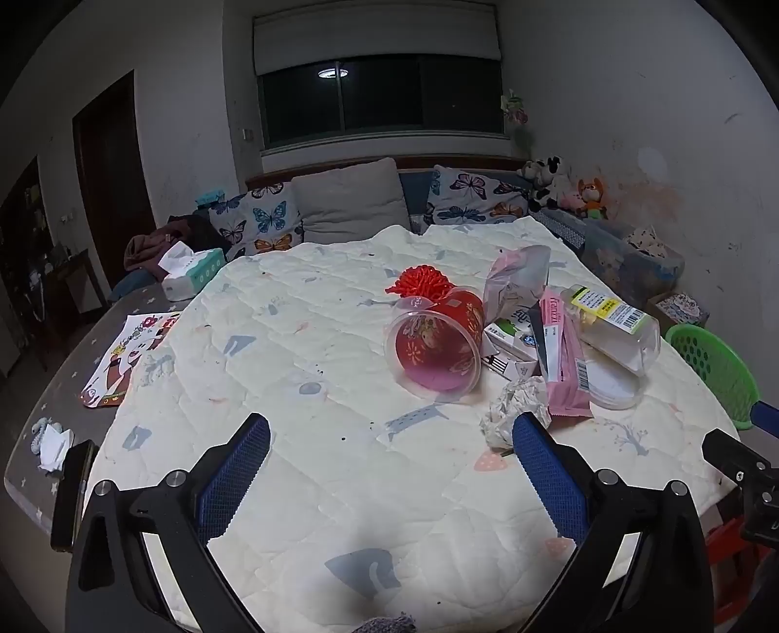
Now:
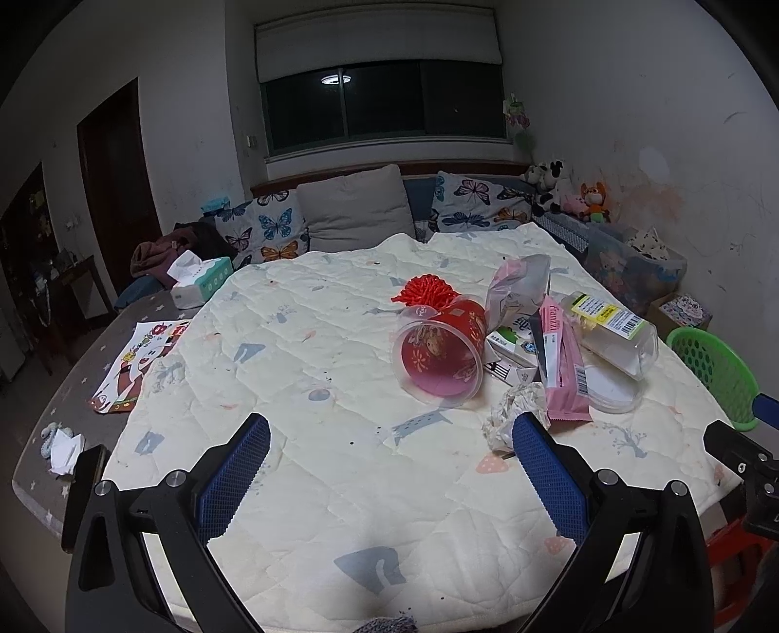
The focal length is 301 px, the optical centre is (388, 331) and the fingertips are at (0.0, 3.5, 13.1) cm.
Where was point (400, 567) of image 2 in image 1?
[394, 570]
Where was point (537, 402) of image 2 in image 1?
[538, 396]
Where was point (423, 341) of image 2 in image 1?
[418, 333]
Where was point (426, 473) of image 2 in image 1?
[422, 471]
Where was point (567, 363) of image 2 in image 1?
[568, 356]
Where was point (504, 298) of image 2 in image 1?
[503, 289]
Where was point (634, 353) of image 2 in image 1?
[636, 348]
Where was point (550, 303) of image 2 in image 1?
[551, 294]
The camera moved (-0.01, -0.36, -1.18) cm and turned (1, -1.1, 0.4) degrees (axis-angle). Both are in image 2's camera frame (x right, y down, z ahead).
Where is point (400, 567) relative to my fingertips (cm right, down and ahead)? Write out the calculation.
In image 1: (394, 570)
Lens distortion: large, but it has little effect on this depth
With the camera's turn undone = (394, 570) rotated by (-1, 1.1, -0.4) degrees = (402, 579)
Shift in y = 579 - 567 = 12 px
Pixels from centre = 579 - 331 = 248 px
Depth = (focal length × move down - pixels from centre × move ahead) / shift = (301 × (-0.36) - 248 × (-1.18)) / 12 = (-108.36 - (-292.64)) / 12 = 184.28 / 12 = 15.4 cm
Right of the camera ≈ 0.8 cm
Down from the camera ≈ 15.7 cm
From the fingertips = (right, down, depth) - fingertips = (0.8, 15.7, 15.4) - (0.0, 3.5, 13.1) = (0.8, 12.2, 2.3) cm
Between the fingers? no
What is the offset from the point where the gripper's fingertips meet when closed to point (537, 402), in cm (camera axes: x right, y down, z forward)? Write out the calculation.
In image 1: (538, 396)
Lens distortion: too large to triangulate
Depth ≈ 21.1 cm
Right of the camera ≈ 11.7 cm
Down from the camera ≈ 5.6 cm
From the fingertips = (right, down, depth) - fingertips = (11.7, 5.6, 21.1) - (0.0, 3.5, 13.1) = (11.7, 2.1, 8.0) cm
Between the fingers? no
